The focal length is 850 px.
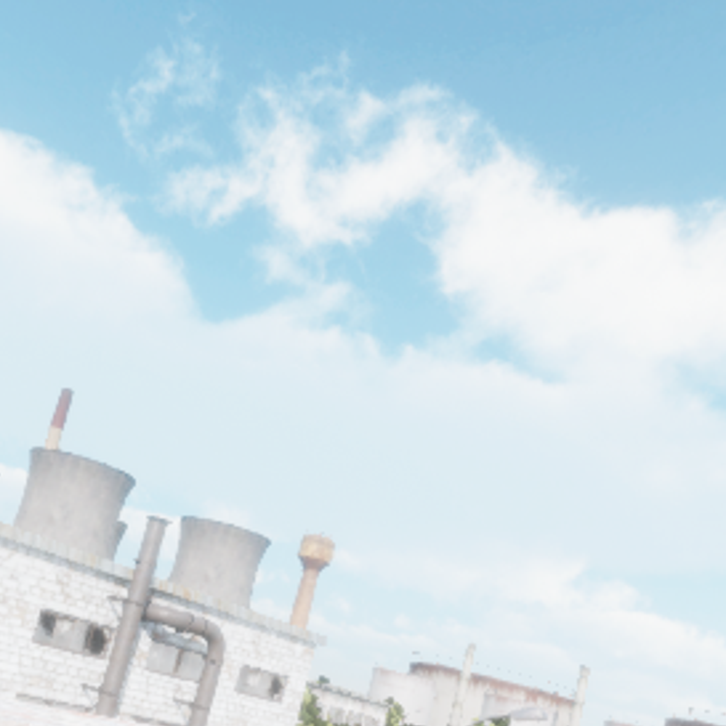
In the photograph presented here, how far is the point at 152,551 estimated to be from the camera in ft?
79.9

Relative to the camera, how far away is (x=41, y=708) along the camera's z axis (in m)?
1.54

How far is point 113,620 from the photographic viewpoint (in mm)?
24360

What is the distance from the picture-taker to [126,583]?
24911 mm

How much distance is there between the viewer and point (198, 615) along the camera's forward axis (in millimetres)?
27301

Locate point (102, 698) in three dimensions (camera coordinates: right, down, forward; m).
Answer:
(-7.54, 9.81, 22.58)

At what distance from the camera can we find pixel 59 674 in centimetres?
2261

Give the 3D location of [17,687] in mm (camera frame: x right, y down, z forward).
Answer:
(-9677, 9129, 21418)

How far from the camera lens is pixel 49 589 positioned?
22.6 meters

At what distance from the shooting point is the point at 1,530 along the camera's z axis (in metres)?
21.3

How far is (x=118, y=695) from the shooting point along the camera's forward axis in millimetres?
22798

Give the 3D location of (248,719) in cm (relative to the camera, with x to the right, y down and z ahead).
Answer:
(-408, 1310, 2897)
